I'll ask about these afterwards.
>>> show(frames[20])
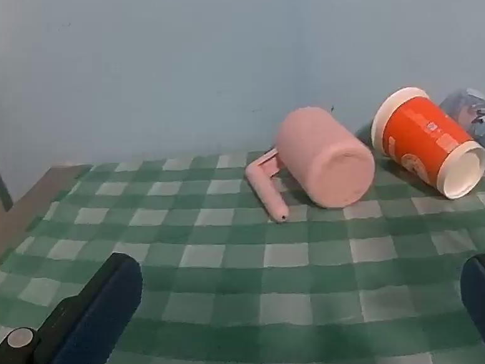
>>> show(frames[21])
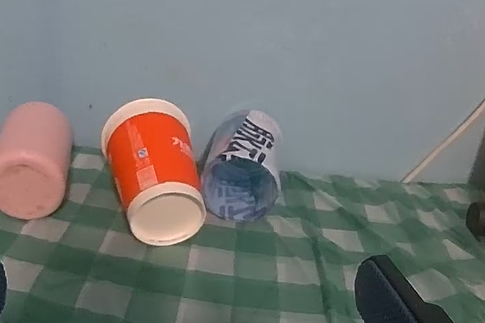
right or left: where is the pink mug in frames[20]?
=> right
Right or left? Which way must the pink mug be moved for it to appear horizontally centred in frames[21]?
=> right
